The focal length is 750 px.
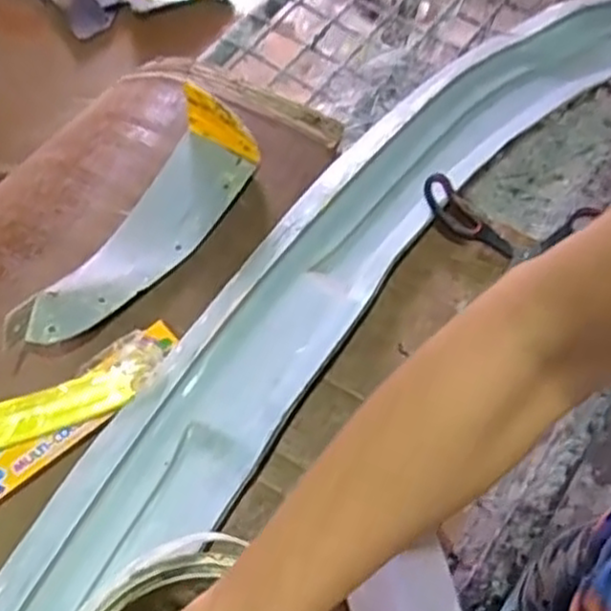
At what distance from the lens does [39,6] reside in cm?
168.5

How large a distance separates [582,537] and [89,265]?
549 mm

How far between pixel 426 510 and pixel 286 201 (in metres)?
0.529

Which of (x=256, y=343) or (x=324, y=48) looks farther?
(x=324, y=48)

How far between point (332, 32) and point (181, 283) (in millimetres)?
411

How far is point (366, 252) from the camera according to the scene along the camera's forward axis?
0.773 metres

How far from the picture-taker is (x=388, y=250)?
0.765 m

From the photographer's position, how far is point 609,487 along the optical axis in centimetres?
144.8

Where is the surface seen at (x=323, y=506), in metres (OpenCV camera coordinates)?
(0.009, 0.098, 0.361)

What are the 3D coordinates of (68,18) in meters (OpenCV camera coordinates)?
(-0.548, -0.662, 1.732)

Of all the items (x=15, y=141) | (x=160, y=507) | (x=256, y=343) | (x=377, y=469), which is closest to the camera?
(x=377, y=469)

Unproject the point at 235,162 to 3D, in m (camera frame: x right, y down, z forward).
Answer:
(-0.078, -0.160, 0.835)

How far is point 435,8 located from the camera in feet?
3.300

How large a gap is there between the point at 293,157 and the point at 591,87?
0.387 meters

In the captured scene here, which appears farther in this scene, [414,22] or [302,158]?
[414,22]

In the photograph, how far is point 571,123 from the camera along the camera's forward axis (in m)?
0.890

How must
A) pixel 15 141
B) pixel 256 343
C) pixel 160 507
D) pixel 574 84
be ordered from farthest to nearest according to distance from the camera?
pixel 15 141 → pixel 574 84 → pixel 256 343 → pixel 160 507

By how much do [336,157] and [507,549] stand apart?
1.469ft

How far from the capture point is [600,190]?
0.842 meters

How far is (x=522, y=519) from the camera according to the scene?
65.6cm

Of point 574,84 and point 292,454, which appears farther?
point 574,84

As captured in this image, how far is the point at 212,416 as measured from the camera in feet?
2.206

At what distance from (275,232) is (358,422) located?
435 millimetres
